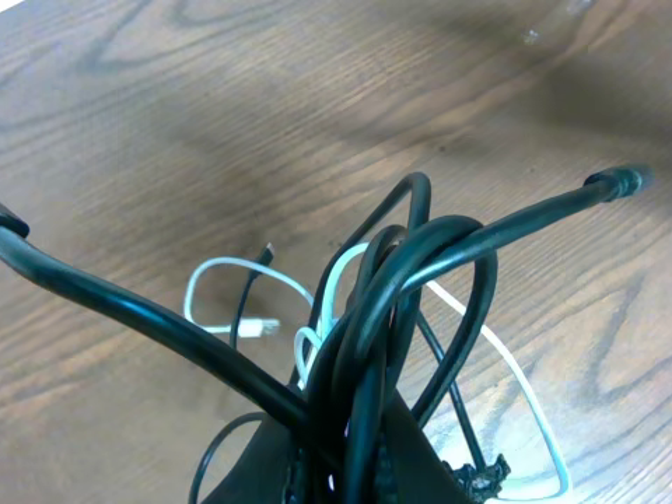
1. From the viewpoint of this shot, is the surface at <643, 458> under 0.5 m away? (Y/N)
Y.
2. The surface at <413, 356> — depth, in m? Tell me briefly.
Somewhere near 0.339 m.
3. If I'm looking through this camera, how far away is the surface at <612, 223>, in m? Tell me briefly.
0.367 m.
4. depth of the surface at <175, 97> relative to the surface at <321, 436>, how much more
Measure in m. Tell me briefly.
0.328 m behind.
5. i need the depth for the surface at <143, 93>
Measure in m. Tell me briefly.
Estimated at 0.403 m.
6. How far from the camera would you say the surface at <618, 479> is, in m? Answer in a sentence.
The camera is 0.315 m from the surface at <618, 479>.
